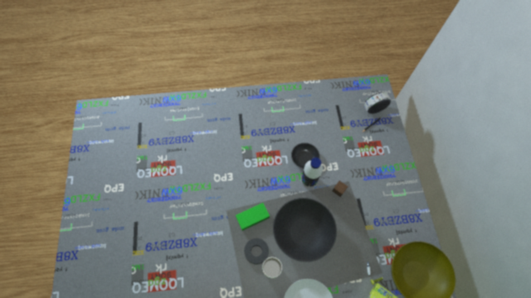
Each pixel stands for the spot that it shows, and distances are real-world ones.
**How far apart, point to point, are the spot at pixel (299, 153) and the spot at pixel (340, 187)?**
around 17.7 centimetres

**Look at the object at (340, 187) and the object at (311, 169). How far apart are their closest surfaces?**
around 5.2 centimetres

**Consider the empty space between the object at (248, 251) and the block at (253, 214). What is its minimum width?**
around 3.7 centimetres

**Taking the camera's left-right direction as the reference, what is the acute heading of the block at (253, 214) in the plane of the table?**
around 26 degrees

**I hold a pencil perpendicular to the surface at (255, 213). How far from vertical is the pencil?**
around 0 degrees

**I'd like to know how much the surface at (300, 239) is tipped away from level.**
around 0 degrees

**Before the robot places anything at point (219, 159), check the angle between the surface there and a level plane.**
around 0 degrees

